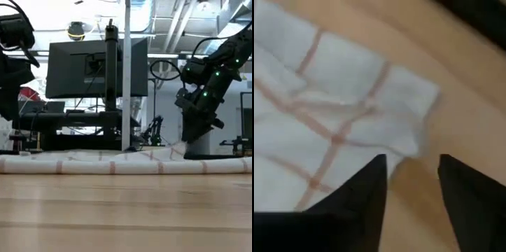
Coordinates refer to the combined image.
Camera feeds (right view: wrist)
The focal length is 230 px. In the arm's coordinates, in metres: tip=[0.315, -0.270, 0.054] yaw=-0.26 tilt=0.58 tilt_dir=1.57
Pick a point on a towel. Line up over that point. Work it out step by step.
Towel: pixel (381, 105)
Where the gripper would land: (423, 168)
Error right in the image: about -0.032 m
Error up in the image: about 0.049 m
Image right, in the arm's axes = (cos(yaw), sin(yaw)) = (cos(-0.26), sin(-0.26)) = (0.966, -0.257)
Image up, in the arm's axes = (-sin(yaw), cos(yaw)) = (0.257, 0.966)
Move = error right * image right + error up * image up = -0.032 * (0.966, -0.257) + 0.049 * (0.257, 0.966) = (-0.018, 0.056) m
Target = tip + move = (0.315, -0.270) + (-0.018, 0.056) = (0.297, -0.214) m
Length of the move = sqrt((-0.018)^2 + 0.056^2) = 0.059 m
Lined up already (within 0.02 m)? 0.059 >= 0.02, so no
